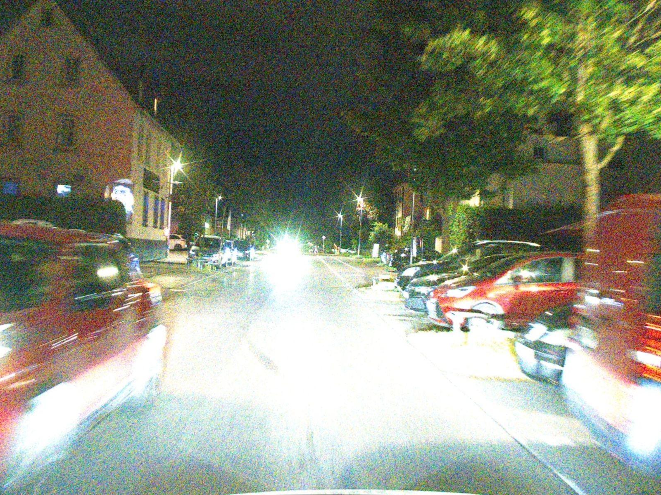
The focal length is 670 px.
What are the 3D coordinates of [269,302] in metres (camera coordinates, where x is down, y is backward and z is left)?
(1.36, -17.27, 1.59)

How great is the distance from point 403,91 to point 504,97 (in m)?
10.8

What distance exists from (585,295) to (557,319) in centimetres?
180

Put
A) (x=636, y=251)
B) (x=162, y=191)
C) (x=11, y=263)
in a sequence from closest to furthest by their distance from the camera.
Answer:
(x=636, y=251), (x=11, y=263), (x=162, y=191)

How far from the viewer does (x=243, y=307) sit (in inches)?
622

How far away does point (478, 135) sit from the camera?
19295 mm

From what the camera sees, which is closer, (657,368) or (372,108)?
(657,368)

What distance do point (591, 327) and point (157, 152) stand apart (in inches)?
1420

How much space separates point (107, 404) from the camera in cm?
464

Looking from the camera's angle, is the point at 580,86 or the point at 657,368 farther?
the point at 580,86

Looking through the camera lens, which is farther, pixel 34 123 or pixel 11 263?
pixel 34 123

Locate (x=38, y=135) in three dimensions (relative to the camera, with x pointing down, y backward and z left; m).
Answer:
(-5.34, -33.13, 14.55)

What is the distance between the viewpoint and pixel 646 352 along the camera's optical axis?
4.00m

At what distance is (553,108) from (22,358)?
9044 mm

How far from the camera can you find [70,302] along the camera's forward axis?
429 centimetres

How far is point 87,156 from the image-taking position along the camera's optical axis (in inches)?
1307

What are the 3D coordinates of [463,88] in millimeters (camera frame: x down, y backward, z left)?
(-2407, -10564, -2108)

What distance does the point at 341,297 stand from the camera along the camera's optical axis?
65.1 feet

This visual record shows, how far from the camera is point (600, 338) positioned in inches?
183

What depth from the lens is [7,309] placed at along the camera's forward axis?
157 inches

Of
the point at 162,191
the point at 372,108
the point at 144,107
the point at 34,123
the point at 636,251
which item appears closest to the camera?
the point at 636,251

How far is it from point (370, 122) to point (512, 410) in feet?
53.8

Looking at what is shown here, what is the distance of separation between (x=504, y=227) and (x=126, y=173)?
19.1m
